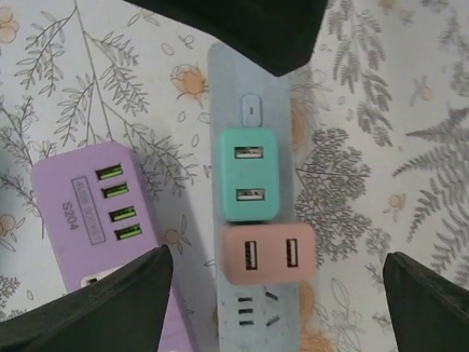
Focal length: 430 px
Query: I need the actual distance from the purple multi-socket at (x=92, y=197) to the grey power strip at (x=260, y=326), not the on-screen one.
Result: 10.9 cm
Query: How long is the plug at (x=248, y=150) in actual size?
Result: 4.0 cm
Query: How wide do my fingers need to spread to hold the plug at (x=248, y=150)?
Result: 2.5 cm
